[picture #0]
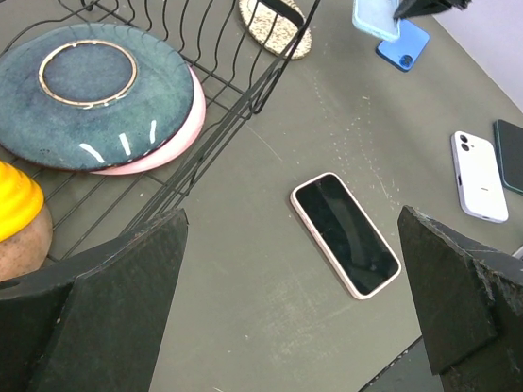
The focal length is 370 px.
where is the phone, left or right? right
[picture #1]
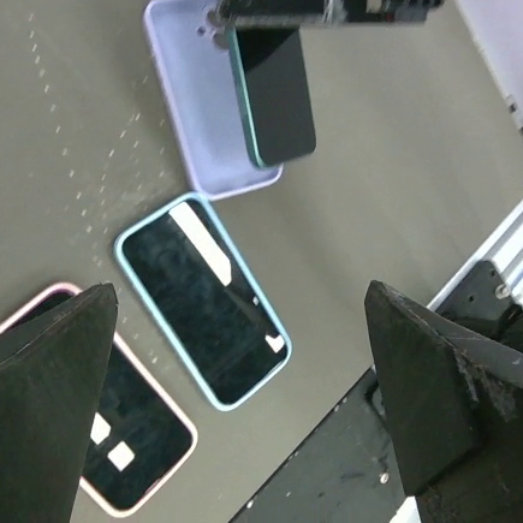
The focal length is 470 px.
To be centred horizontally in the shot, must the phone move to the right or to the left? right
